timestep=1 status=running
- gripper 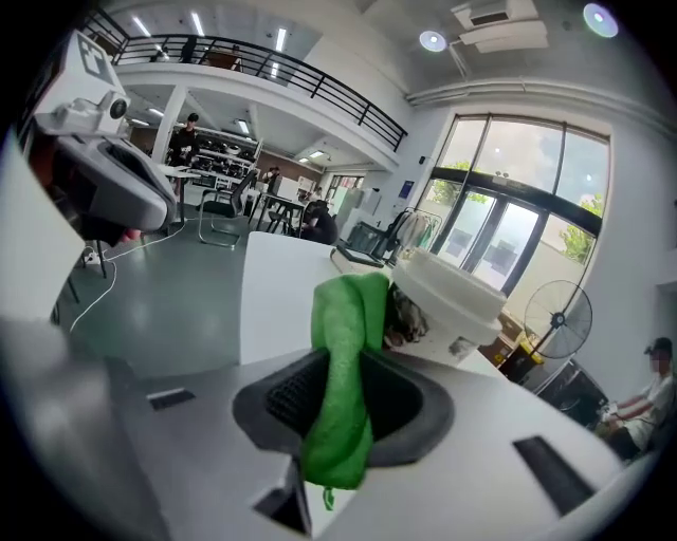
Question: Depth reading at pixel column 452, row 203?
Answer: 2.94 meters.

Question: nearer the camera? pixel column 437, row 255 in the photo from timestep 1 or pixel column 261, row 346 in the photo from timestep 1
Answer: Pixel column 261, row 346 in the photo from timestep 1.

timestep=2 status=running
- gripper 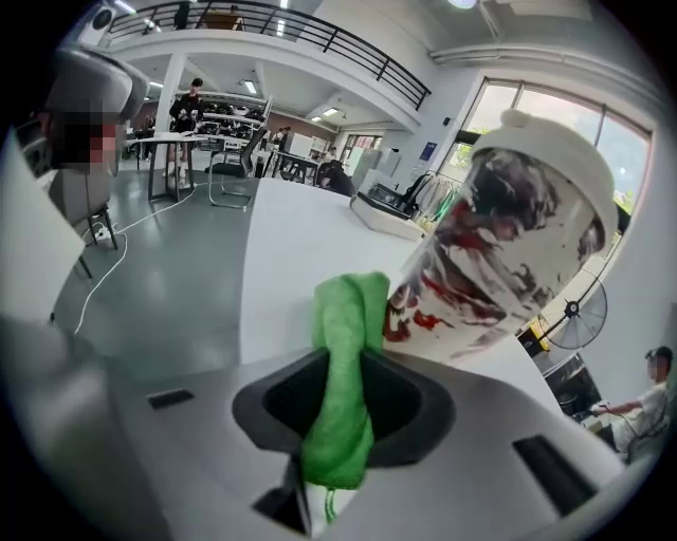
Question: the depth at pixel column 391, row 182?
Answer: 3.88 meters.

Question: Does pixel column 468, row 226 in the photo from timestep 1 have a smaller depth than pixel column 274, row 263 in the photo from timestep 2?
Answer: No.

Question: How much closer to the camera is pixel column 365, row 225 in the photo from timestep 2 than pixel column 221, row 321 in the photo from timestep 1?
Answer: 0.54 meters.

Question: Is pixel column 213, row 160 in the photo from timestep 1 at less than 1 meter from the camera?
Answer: No.

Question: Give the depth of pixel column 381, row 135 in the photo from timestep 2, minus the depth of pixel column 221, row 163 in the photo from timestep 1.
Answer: 1.77 meters.

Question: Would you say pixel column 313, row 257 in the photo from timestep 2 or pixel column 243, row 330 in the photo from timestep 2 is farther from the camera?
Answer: Pixel column 313, row 257 in the photo from timestep 2.

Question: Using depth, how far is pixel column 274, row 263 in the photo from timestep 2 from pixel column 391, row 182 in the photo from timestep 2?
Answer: 4.55 meters.

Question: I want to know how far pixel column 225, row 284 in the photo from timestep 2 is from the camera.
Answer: 0.97 meters.

